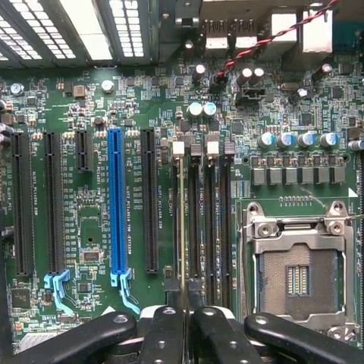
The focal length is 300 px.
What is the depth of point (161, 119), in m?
0.193
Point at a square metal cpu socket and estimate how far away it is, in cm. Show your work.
Position in the image: (298, 277)
Edge pixels: (253, 266), (354, 265)
Size in pixels = √((354 - 253)² + (266 - 265)²) = 101 px
Real size ≈ 6.6 cm
Depth = focal length · real size / size in pixels = 300 · 6.6 / 101 = 19.6 cm
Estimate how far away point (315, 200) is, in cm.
19.4
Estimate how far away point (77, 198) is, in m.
0.193
